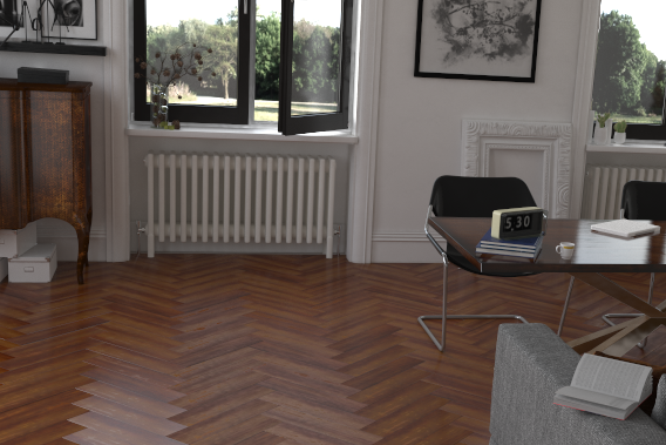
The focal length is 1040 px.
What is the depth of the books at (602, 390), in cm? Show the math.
Edges: (554, 402), (651, 369)
Real size ≈ 31.7 cm
Size in pixels = √((651 − 554)² + (402 − 369)²) = 102 px
Distance = focal length × real size / size in pixels = 1040 × 31.7 / 102 = 323.2 cm
